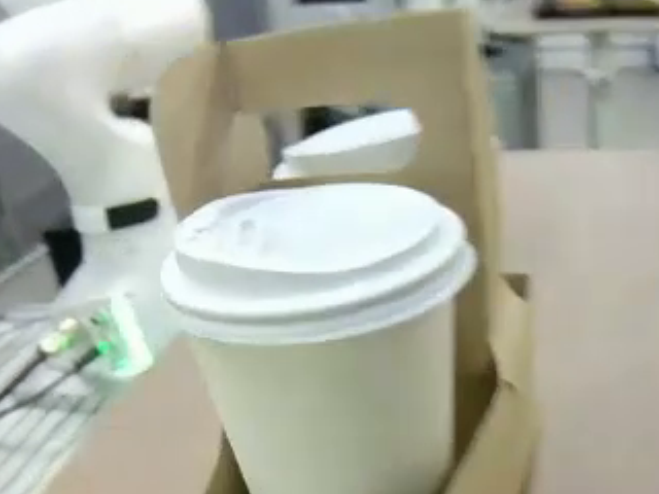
What is the distance between the camera and point (x=633, y=237)? Roughly is fine.

Its depth is about 58 cm.

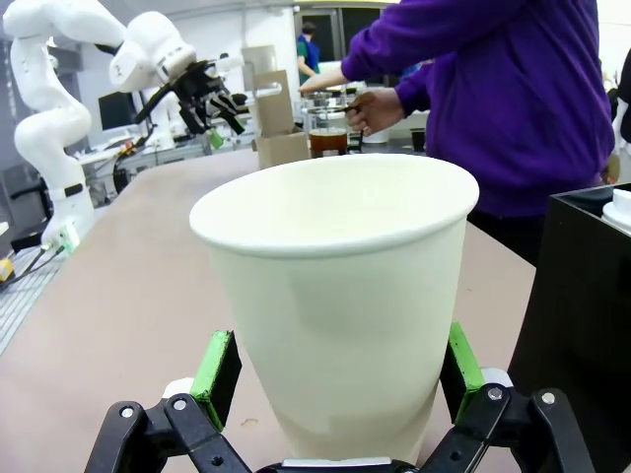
What is the distance between the camera and the jug seen at (x=328, y=138)? Roughly is fine.

Its depth is about 74 cm.

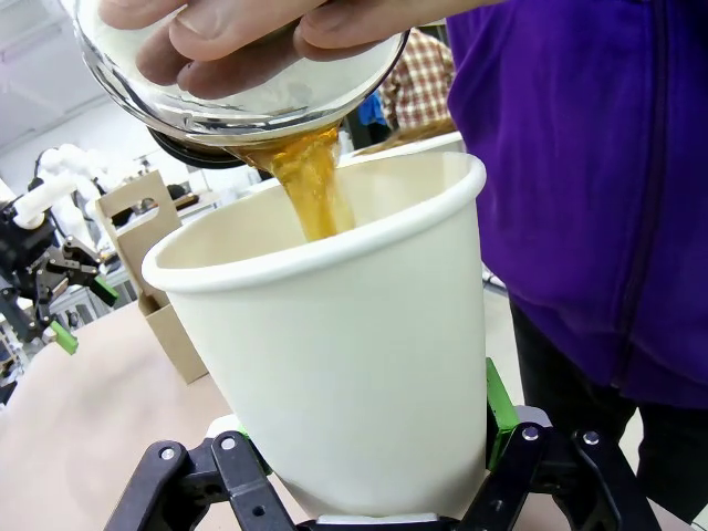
What is the distance between the camera and point (x=45, y=73)? Roughly is fine.

Its depth is about 278 cm.

